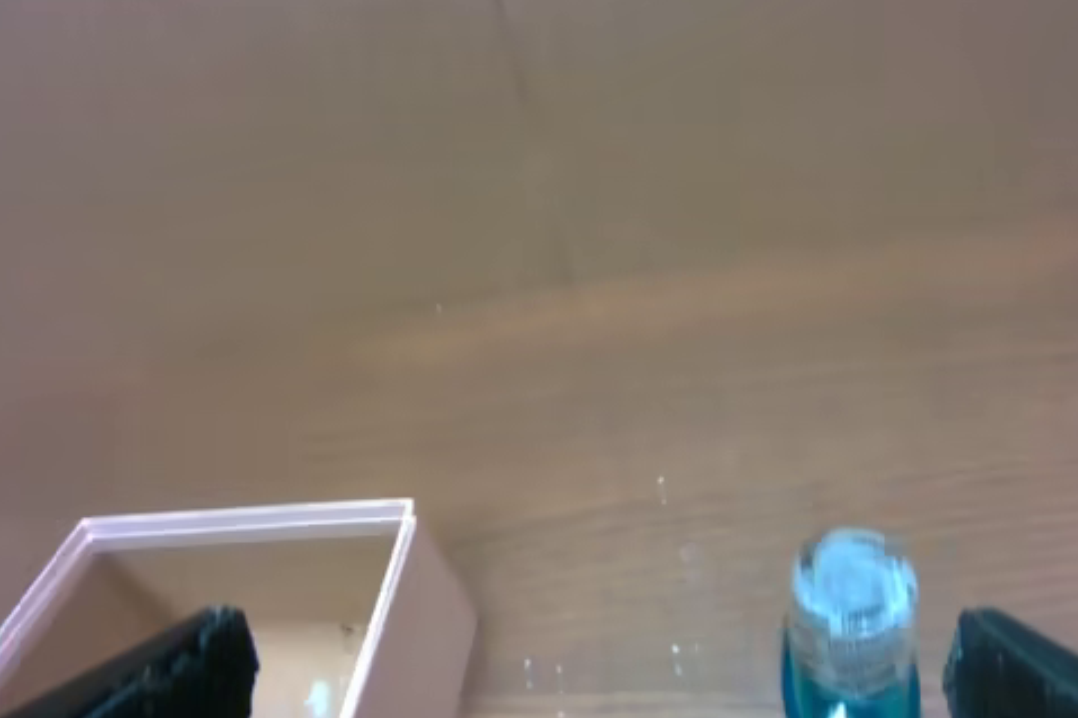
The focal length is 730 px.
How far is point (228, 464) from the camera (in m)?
0.557
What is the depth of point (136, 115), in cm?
55.3
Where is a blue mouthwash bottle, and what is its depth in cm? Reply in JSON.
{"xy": [849, 640], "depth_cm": 17.6}
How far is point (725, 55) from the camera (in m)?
0.504
